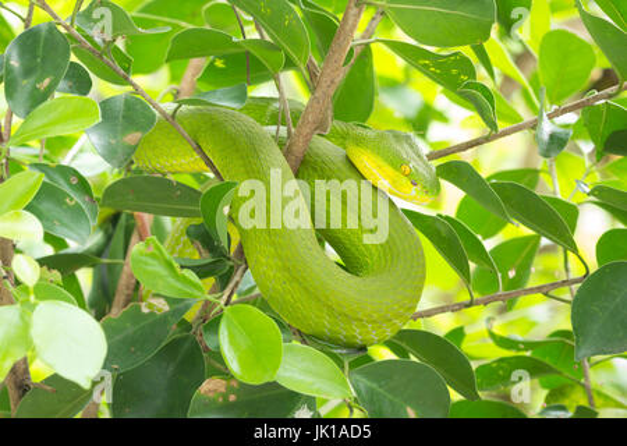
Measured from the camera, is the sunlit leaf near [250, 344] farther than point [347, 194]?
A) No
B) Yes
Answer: A) No
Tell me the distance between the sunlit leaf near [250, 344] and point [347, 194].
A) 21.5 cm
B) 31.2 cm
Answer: A) 21.5 cm
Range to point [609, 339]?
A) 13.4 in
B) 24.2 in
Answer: B) 24.2 in
